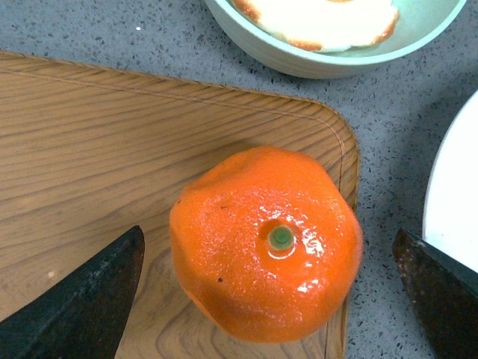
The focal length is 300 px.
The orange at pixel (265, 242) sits 0.4in from the gripper's fingertips.
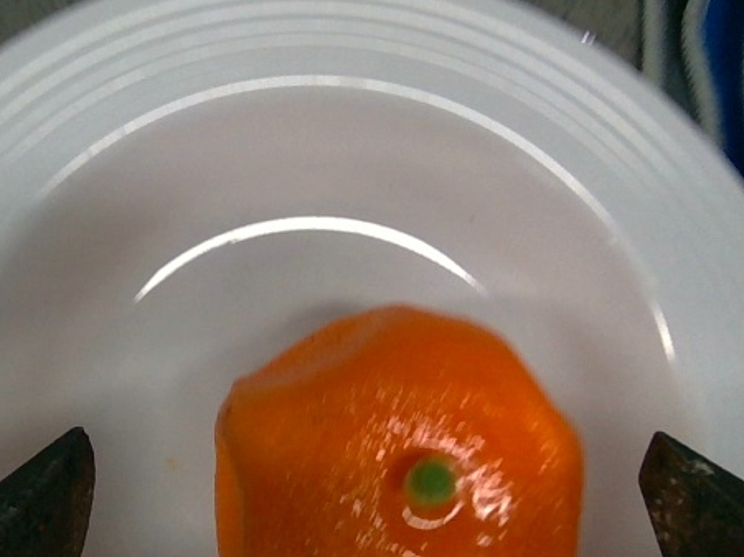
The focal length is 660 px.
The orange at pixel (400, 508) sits 0.4in from the gripper's fingertips.
